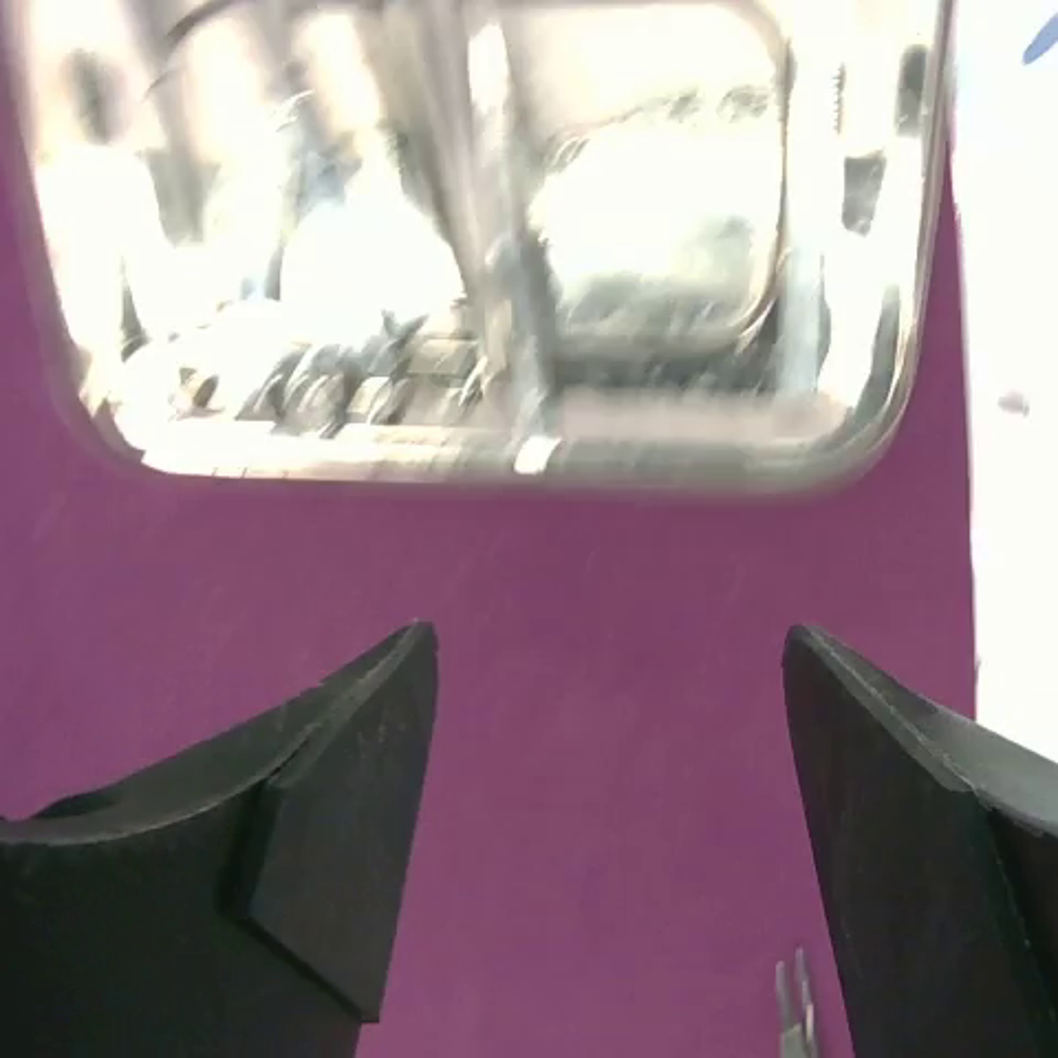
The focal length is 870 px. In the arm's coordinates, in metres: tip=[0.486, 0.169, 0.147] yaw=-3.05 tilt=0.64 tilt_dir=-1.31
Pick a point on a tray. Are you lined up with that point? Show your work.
Tray: pixel (490, 243)
Spot straight below the gripper: (660, 507)
Error right in the image: about -0.048 m
Error up in the image: about 0.076 m
Image right, in the arm's axes = (cos(yaw), sin(yaw)) = (cos(-3.05), sin(-3.05)) = (-0.996, -0.091)
Image up, in the arm's axes = (-sin(yaw), cos(yaw)) = (0.091, -0.996)
Move = error right * image right + error up * image up = -0.048 * (-0.996, -0.091) + 0.076 * (0.091, -0.996) = (0.055, -0.071) m
Target = tip + move = (0.486, 0.169) + (0.055, -0.071) = (0.541, 0.098) m
Distance to move = sqrt(0.055^2 + (-0.071)^2) = 0.090 m
Lined up (within 0.02 m)? 0.090 >= 0.02, so no
